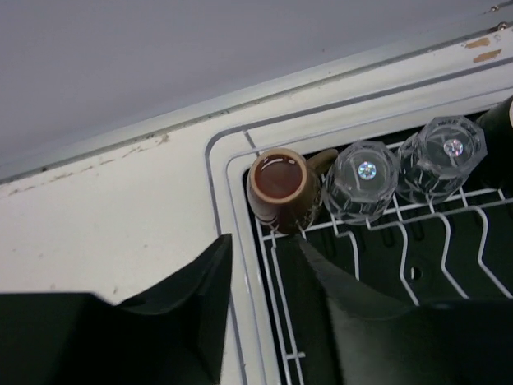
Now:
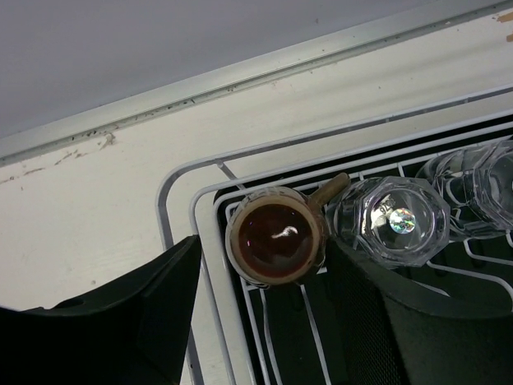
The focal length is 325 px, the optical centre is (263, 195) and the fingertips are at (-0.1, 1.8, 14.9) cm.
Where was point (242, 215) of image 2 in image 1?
[257, 161]
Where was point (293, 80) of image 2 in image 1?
[305, 93]
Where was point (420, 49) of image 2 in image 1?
[405, 70]
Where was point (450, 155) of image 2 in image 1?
[411, 136]
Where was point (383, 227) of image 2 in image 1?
[353, 175]
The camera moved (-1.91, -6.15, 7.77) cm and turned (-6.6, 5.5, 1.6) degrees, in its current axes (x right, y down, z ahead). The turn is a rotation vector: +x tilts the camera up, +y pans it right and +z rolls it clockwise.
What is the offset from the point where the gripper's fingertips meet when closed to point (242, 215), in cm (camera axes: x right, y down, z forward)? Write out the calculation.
Same point in image 1: (257, 161)
Lens distortion: small
Without the rotation = (257, 161) rotated by (6.6, -5.5, -1.6) degrees = (224, 123)
Parallax in y = 123 - 215 = -92 px
Pixels from centre = 123 - 195 = -72 px
Depth = (focal length * move down - pixels from centre * move ahead) / parallax = (325 * (-6.15) - (-72) * 7.77) / (-92) = (-1998.75 - (-559.44)) / (-92) = -1439.31 / (-92) = 15.6 cm
Right of the camera = (x - centre x) * depth / focal length = (242 - 263) * 15.6 / 325 = -1.0 cm
Down from the camera = (y - centre y) * depth / focal length = (215 - 195) * 15.6 / 325 = 1.0 cm
From the fingertips = (right, down, depth) - fingertips = (-1.0, 1.0, 15.6) - (-0.1, 1.8, 14.9) = (-0.9, -0.8, 0.7) cm
Is that point where the fingertips would close? maybe
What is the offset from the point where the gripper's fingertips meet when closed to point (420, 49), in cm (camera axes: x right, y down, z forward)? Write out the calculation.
Same point in image 1: (405, 70)
Lens distortion: small
Without the rotation = (405, 70) rotated by (6.6, -5.5, -1.6) degrees = (372, 27)
Parallax in x = 372 - 420 = -48 px
Pixels from centre = 372 - 263 = 109 px
Depth = (focal length * move right - pixels from centre * move ahead) / parallax = (325 * (-1.91) - 109 * 7.77) / (-48) = (-620.75 - 846.93) / (-48) = -1467.68 / (-48) = 30.6 cm
Right of the camera: about 15.0 cm
Down from the camera: about -13.9 cm
From the fingertips = (right, down, depth) - fingertips = (15.0, -13.9, 30.6) - (-0.1, 1.8, 14.9) = (15.1, -15.7, 15.7) cm
Is that point where the fingertips would close? no
